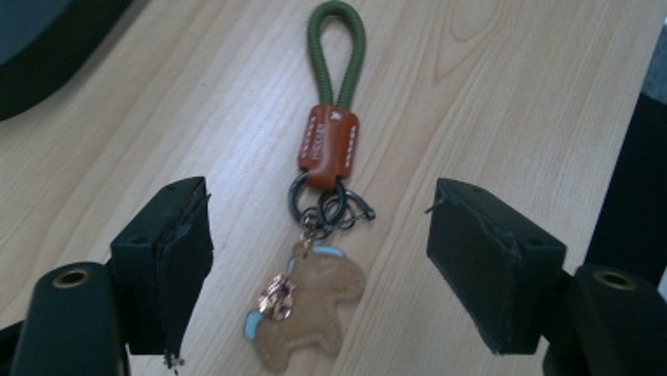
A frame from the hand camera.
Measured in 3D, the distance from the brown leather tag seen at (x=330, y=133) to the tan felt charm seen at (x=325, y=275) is 6.6 cm.
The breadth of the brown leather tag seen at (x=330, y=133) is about 2.4 cm.
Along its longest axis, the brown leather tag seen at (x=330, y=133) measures 4.0 cm.
